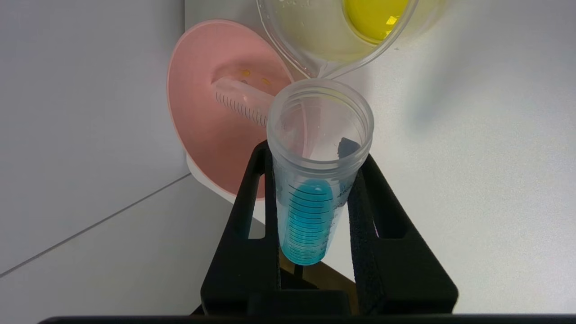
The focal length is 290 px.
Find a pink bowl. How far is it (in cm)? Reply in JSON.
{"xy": [221, 50], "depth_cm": 25.7}
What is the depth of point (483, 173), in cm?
22.2
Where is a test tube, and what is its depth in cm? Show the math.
Location: (304, 101)
Edge pixels: (274, 176), (360, 166)
Size in pixels = sqrt((360 - 274)^2 + (176 - 166)^2) = 87 px
True size: about 3.2 cm
Depth = focal length * true size / size in pixels = 290 * 3.2 / 87 = 10.7 cm
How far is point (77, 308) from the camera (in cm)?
36.6
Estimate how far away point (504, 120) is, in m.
0.202
